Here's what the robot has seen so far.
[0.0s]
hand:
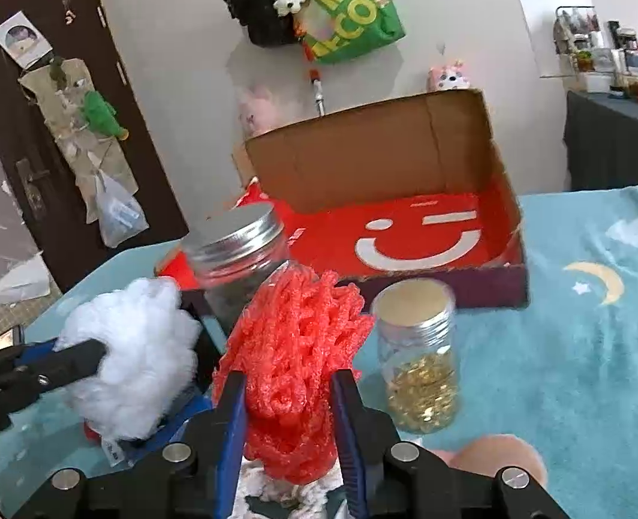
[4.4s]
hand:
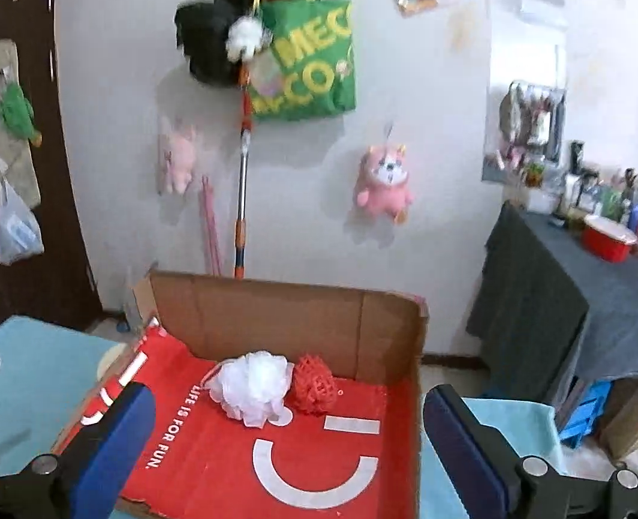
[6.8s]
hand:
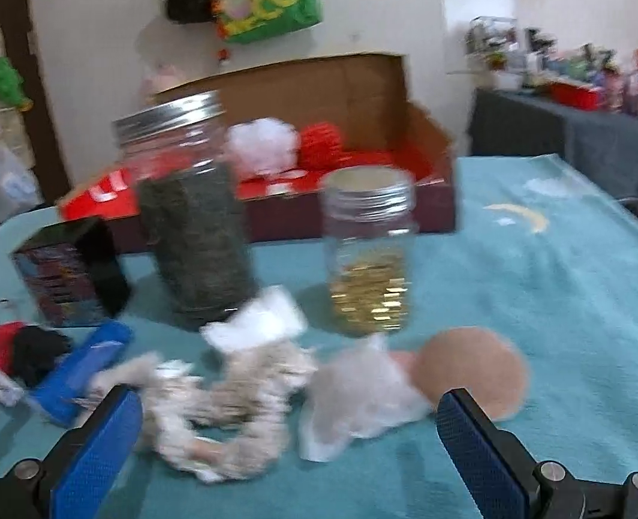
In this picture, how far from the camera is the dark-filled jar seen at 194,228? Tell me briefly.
Approximately 17.8 cm.
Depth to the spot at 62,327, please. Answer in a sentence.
I'd estimate 22.4 cm.
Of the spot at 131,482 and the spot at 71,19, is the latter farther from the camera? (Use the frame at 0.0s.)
Yes.
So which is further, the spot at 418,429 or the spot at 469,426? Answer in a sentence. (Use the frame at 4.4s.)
That's the spot at 418,429.
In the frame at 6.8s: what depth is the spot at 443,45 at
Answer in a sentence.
The depth is 114.0 cm.
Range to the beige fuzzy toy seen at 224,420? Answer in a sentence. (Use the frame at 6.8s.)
I'd say 14.1 cm.
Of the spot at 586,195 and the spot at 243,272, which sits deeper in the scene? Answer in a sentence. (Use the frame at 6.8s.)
I think the spot at 586,195.
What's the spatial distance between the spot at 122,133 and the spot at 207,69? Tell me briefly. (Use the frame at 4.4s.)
Around 56.8 cm.
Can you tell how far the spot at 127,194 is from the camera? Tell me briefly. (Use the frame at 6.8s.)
Maybe 39.9 cm.
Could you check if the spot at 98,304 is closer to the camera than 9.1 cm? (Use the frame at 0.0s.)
No.
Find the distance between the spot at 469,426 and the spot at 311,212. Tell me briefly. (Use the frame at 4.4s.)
Around 128.2 cm.
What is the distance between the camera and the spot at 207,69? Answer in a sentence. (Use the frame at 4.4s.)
It's 102.8 cm away.
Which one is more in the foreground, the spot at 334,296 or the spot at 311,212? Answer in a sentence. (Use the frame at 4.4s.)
The nearer one is the spot at 334,296.
